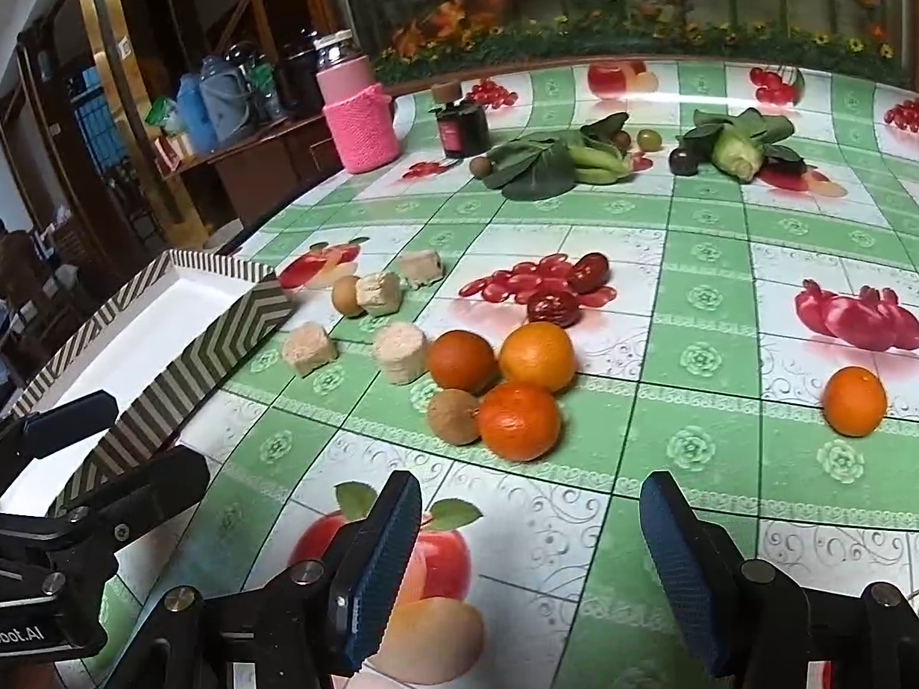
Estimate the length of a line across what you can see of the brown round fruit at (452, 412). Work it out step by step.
Actual size ≈ 2.4 cm
Opposite edges: (452, 389), (453, 444)
Size in pixels = √((453 − 452)² + (444 − 389)²) = 55 px
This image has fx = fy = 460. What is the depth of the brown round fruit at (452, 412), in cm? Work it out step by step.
Depth = focal length × actual size / size in pixels = 460 × 2.4 / 55 = 20.1 cm
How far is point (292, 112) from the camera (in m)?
1.280
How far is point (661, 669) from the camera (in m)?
0.120
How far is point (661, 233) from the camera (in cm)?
30.0
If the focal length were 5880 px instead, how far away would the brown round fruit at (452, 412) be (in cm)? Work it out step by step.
Depth = focal length × actual size / size in pixels = 5880 × 2.4 / 55 = 256.6 cm
